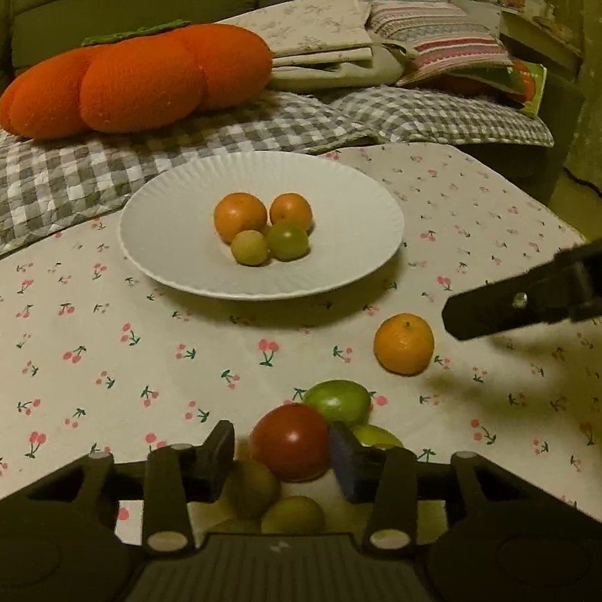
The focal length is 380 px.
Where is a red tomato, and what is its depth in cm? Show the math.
Location: (290, 440)
Edge pixels: (286, 404), (293, 481)
Span in pixels = sqrt((293 - 286)^2 + (481 - 404)^2) = 77 px
Actual span ≈ 3.5 cm
Distance from the camera = focal length * actual span / span in pixels = 380 * 3.5 / 77 = 17.3 cm
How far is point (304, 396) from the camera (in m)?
0.19
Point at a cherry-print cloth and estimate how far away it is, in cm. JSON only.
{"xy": [56, 354], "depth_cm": 22.4}
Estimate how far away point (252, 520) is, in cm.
15.2
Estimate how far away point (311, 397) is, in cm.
18.8
